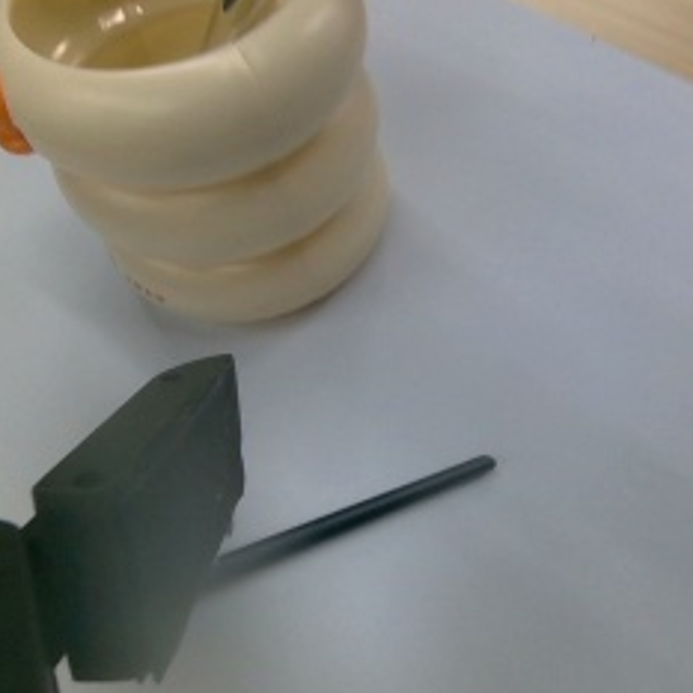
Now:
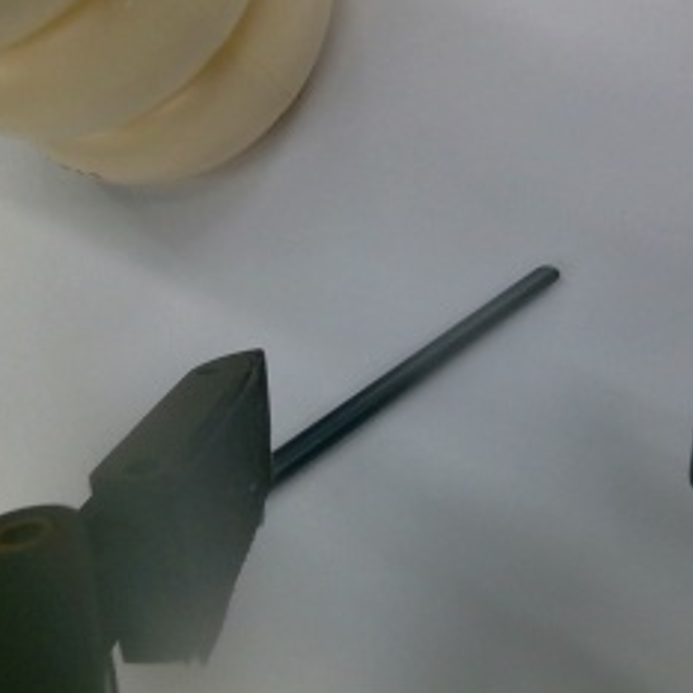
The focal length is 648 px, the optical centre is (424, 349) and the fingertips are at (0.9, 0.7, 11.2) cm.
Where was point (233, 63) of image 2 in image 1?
[298, 254]
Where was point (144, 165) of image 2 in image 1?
[197, 301]
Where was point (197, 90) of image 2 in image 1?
[258, 265]
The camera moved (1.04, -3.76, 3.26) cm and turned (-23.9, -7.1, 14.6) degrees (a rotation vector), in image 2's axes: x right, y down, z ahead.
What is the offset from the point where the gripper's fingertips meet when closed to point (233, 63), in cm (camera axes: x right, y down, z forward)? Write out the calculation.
Match in image 1: (298, 254)
Lens distortion: small
With the camera's turn undone = (298, 254) rotated by (23.9, 7.1, -14.6) degrees = (307, -19)
Disparity in y = -19 - 63 = -82 px
Pixels from centre = -19 - 349 = -368 px
Depth = (focal length * move down - pixels from centre * move ahead) / disparity = (648 * (-3.76) - (-368) * 3.26) / (-82) = (-2436.48 - (-1199.68)) / (-82) = -1236.8 / (-82) = 15.1 cm
Right of the camera = (x - centre x) * depth / focal length = (233 - 424) * 15.1 / 648 = -4.5 cm
Down from the camera = (y - centre y) * depth / focal length = (63 - 349) * 15.1 / 648 = -6.7 cm
Offset = (right, down, depth) - fingertips = (-4.5, -6.7, 15.1) - (0.9, 0.7, 11.2) = (-5.4, -7.4, 3.9) cm
Between the fingers? no
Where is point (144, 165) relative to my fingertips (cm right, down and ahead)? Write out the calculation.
Match in image 1: (197, 301)
Lens distortion: small
With the camera's turn undone = (197, 301) rotated by (23.9, 7.1, -14.6) degrees = (224, 70)
Disparity in y = 70 - 165 = -95 px
Pixels from centre = 70 - 349 = -279 px
Depth = (focal length * move down - pixels from centre * move ahead) / disparity = (648 * (-3.76) - (-279) * 3.26) / (-95) = (-2436.48 - (-909.54)) / (-95) = -1526.94 / (-95) = 16.1 cm
Right of the camera = (x - centre x) * depth / focal length = (144 - 424) * 16.1 / 648 = -7.0 cm
Down from the camera = (y - centre y) * depth / focal length = (165 - 349) * 16.1 / 648 = -4.6 cm
Offset = (right, down, depth) - fingertips = (-7.0, -4.6, 16.1) - (0.9, 0.7, 11.2) = (-7.9, -5.3, 4.9) cm
Between the fingers? no
